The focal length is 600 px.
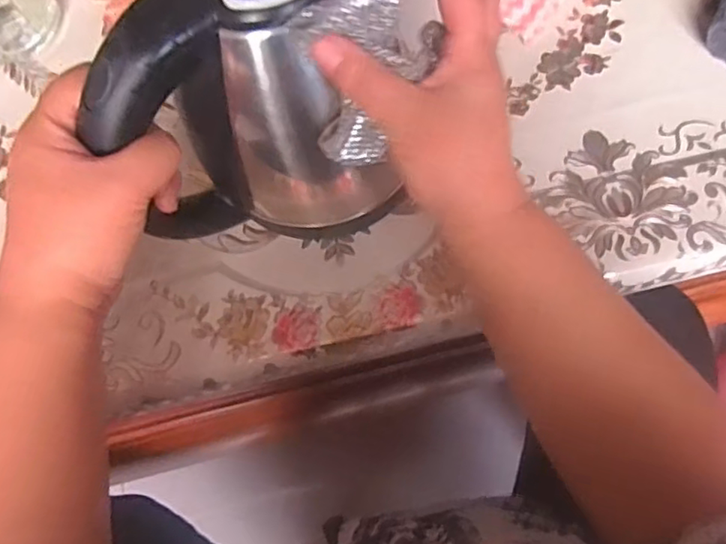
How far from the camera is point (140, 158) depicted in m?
0.31

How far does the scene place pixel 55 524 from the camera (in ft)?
0.96

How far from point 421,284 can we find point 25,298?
232 millimetres

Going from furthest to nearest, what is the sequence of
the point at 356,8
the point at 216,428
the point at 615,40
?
the point at 216,428 → the point at 615,40 → the point at 356,8

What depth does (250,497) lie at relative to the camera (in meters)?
1.05

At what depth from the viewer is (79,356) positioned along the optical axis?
309 mm

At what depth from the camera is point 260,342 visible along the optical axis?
1.378 feet

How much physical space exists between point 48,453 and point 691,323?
47.4 centimetres

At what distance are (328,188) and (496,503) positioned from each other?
0.934ft

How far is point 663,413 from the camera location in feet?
0.89

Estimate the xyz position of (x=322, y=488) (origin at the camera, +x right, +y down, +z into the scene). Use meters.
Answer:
(-0.063, 0.353, 0.975)

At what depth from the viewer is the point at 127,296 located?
1.460 feet

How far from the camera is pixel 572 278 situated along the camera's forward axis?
0.28 m

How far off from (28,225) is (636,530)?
1.097ft

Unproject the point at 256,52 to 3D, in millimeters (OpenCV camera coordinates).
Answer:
(-54, -115, 327)

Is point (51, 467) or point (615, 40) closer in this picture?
point (51, 467)

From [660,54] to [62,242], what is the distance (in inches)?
17.75

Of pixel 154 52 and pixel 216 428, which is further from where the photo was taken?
pixel 216 428

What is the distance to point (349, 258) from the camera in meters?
0.44

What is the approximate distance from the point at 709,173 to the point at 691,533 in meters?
0.28

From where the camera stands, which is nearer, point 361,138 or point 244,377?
point 361,138

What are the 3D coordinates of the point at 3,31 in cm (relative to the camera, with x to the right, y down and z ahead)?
(-29.2, -19.7, 54.2)

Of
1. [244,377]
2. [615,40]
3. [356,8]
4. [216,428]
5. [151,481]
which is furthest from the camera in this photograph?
[151,481]
